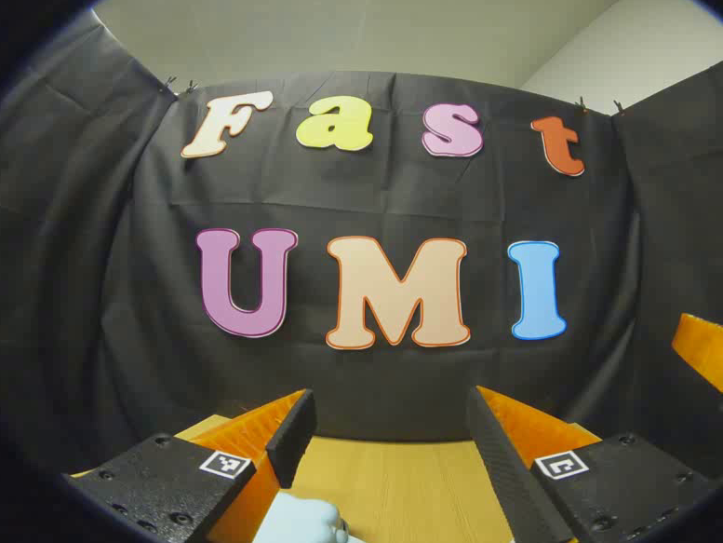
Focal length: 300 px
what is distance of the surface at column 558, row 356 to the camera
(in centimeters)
62.2 centimeters
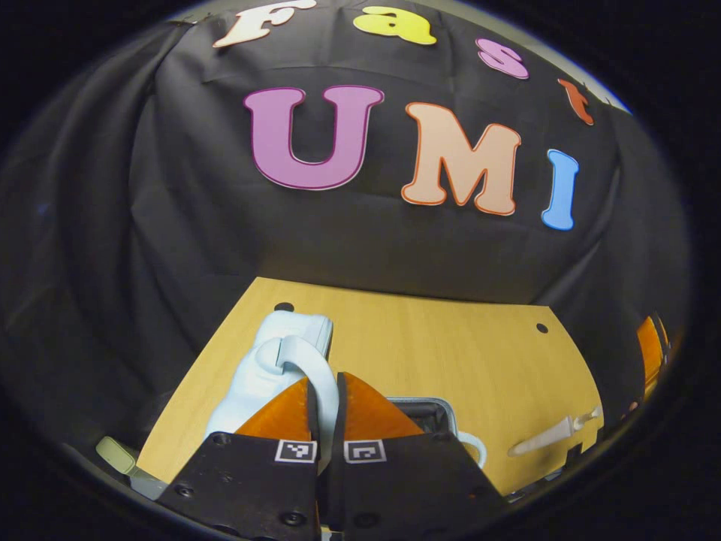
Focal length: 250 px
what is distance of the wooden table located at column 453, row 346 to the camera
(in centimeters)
53.0 centimeters
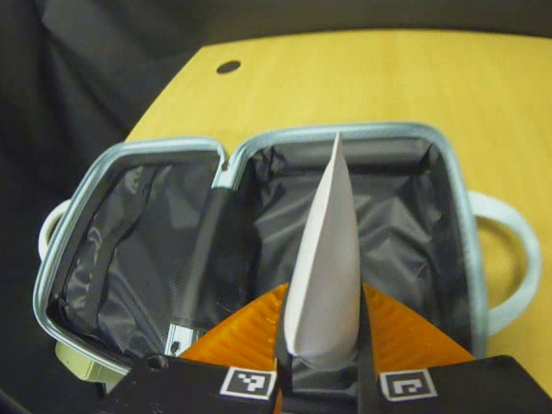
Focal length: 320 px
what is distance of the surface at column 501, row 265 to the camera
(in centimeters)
25.3 centimeters
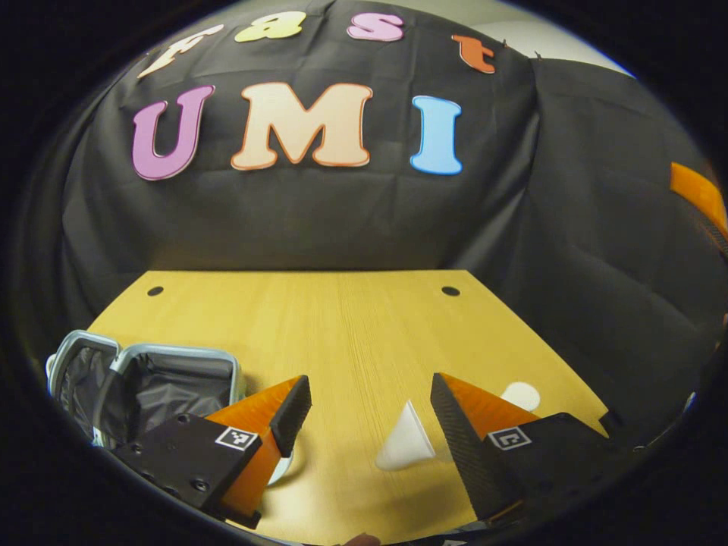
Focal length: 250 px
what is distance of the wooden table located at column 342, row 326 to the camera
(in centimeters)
48.3 centimeters
